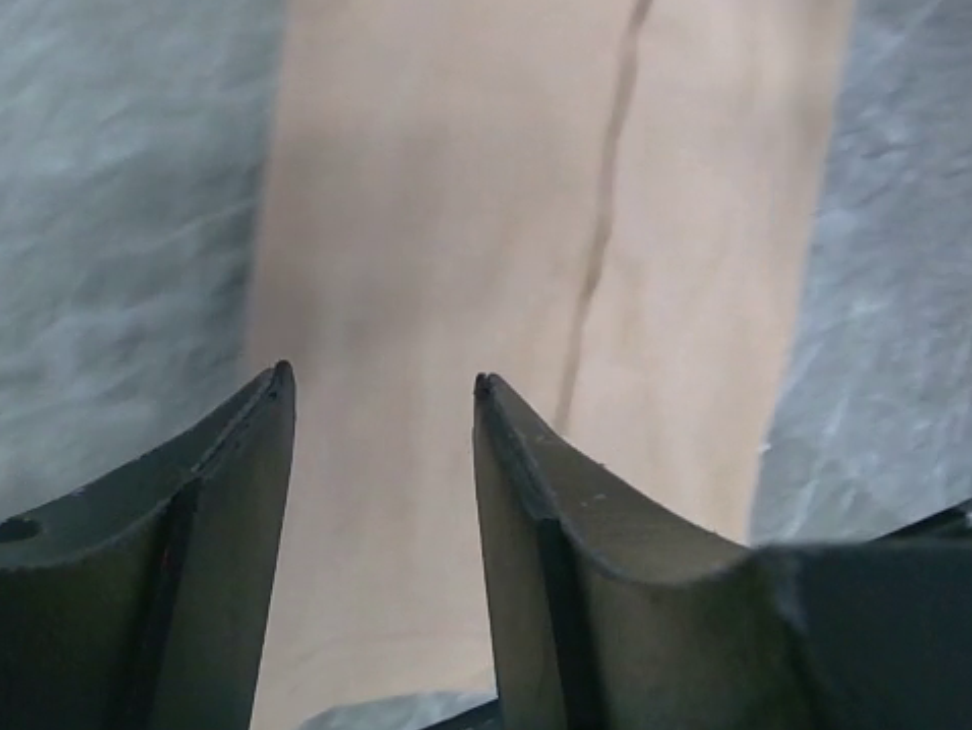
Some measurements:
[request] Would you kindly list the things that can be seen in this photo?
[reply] There are two dark gripper fingers, a pale tan strip with a darker line along it, and a grey, textured surface.
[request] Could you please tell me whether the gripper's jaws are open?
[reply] Yes, they are open.
[request] How far to the left or right of where the gripper is pointing is the strip located at [377, 391]? In mm, please.
[reply] left: 6
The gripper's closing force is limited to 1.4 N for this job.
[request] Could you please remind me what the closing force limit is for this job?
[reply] The closing force limit is 1.4 N.
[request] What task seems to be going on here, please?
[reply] The gripper seems to be positioned over a pale tan strip, perhaps to pick it up or handle it, though the exact task isn't clear.
